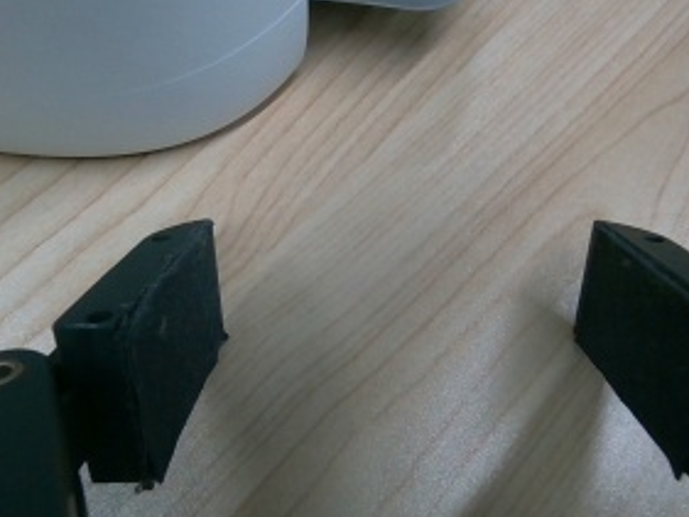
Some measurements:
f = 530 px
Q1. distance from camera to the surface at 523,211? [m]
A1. Around 0.115 metres.

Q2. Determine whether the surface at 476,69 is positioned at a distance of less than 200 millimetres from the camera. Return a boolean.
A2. True

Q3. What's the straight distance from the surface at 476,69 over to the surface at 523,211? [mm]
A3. Around 42 millimetres.

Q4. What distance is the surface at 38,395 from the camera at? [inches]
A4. Around 2.4 inches.

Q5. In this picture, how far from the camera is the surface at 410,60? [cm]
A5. Around 13.6 centimetres.

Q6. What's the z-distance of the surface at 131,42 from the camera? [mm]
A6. Around 97 millimetres.

